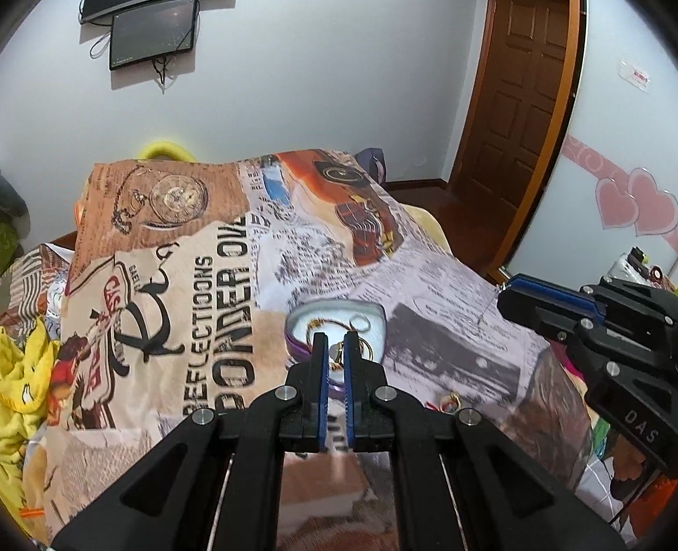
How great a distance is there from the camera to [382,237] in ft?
1.49

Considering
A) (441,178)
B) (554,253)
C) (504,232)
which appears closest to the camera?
(554,253)

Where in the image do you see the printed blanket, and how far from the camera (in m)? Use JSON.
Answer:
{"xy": [214, 270], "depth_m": 0.305}

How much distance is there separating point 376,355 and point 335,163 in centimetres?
61.7

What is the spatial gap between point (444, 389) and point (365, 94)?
1.60m

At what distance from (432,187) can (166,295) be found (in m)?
2.26

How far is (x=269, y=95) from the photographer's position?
109.5 centimetres

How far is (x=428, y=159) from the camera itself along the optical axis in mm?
1938

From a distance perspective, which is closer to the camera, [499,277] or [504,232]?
[499,277]

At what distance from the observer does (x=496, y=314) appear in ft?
1.03

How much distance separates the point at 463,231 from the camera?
1.67 m

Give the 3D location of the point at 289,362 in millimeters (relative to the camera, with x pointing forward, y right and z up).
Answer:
(250, -48, -84)

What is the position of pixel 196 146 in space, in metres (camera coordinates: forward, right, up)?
(1.081, -0.703, 0.634)

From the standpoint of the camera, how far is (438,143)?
73.20 inches

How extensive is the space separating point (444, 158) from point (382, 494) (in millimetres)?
2350

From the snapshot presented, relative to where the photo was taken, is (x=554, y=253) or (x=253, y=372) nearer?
(x=253, y=372)

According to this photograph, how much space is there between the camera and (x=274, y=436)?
63 mm

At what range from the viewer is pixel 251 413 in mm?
71

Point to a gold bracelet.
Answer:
(318, 323)
